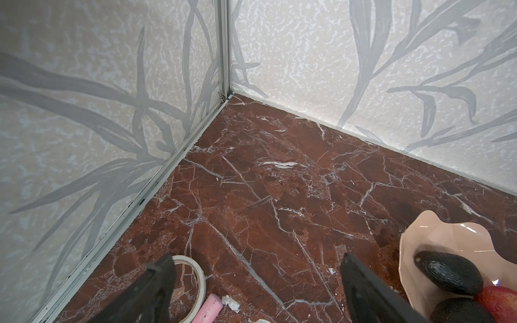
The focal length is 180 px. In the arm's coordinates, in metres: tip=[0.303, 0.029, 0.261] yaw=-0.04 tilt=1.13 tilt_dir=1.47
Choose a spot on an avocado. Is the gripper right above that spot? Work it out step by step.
Avocado: pixel (453, 273)
Going straight down, the gripper lands at: (236, 296)
Offset right in the picture ≈ 0.345 m
Offset up in the picture ≈ 0.023 m
Picture right, in the arm's axes = (cos(yaw), sin(yaw)) = (cos(-0.04), sin(-0.04)) = (0.999, -0.040)
Picture up, in the arm's axes = (-sin(yaw), cos(yaw)) = (0.040, 0.999)
Move = offset right * picture right + offset up * picture up = 0.345 * (0.999, -0.040) + 0.023 * (0.040, 0.999) = (0.346, 0.009) m
New position = tip + move = (0.303, 0.029) + (0.346, 0.009) = (0.649, 0.038) m
Length of the move = sqrt(0.346^2 + 0.009^2) = 0.346 m
Lined up (within 0.02 m)? 0.346 >= 0.02, so no
